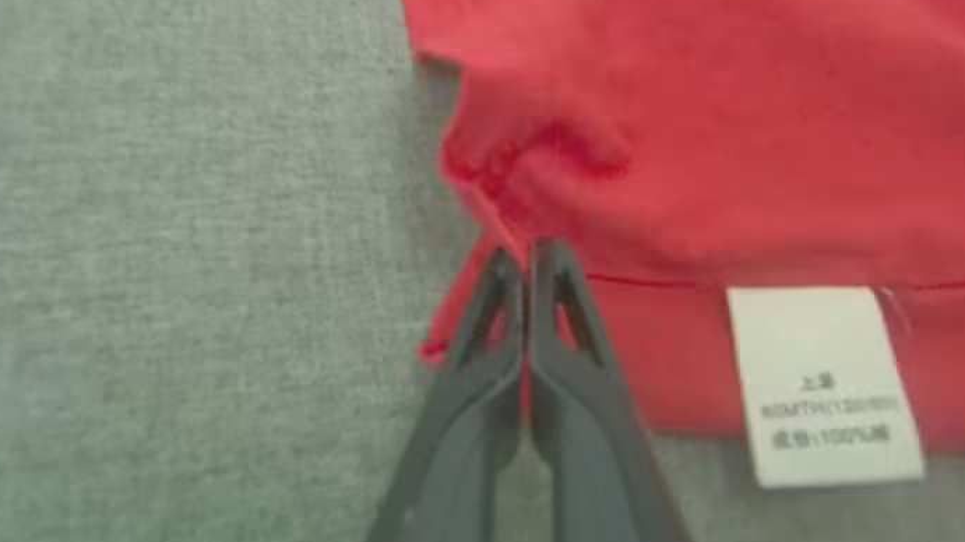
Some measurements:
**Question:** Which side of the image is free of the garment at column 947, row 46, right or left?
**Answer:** left

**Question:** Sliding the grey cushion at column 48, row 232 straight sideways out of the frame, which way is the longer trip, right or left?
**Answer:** right

